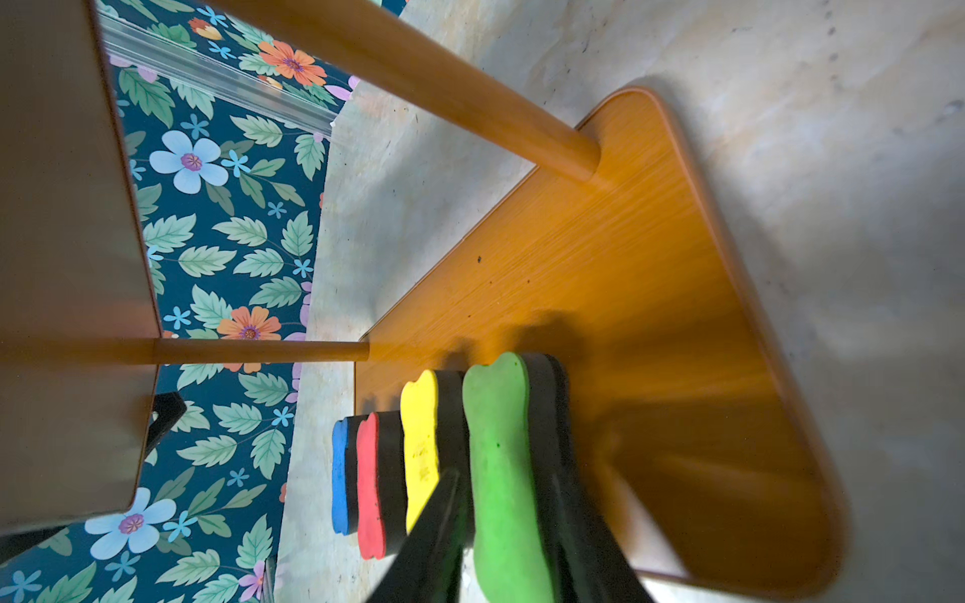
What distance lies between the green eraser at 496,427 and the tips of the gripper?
2.0 cm.

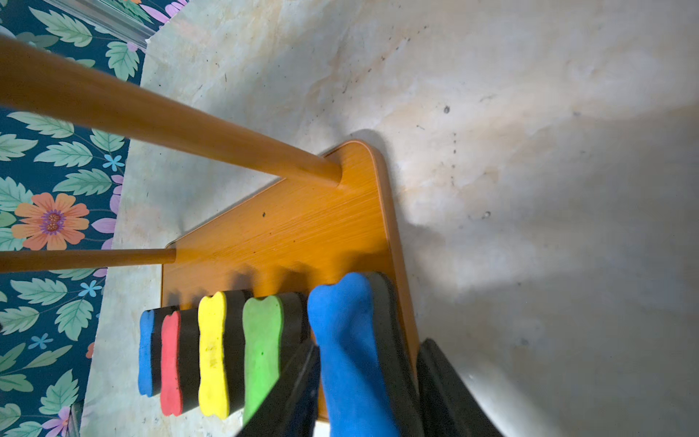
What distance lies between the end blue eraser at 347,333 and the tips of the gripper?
0.8 cm.

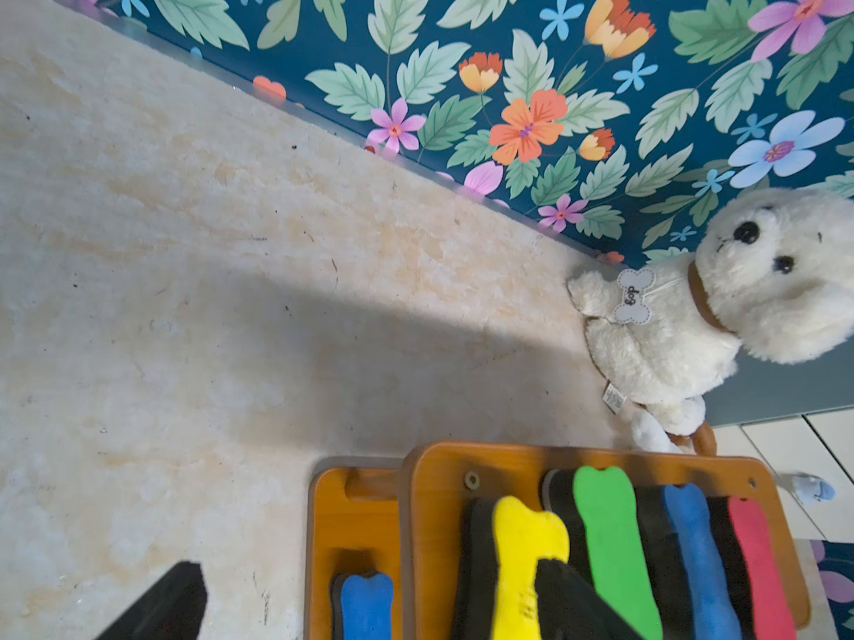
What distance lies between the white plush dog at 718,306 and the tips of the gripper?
42.0 cm.

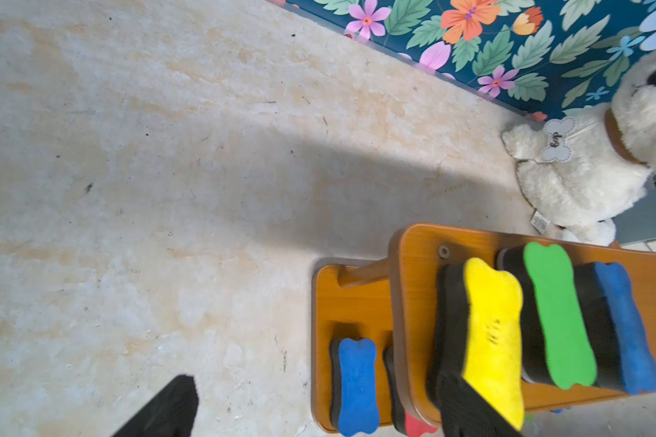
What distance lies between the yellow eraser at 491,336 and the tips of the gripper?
9.0 cm.

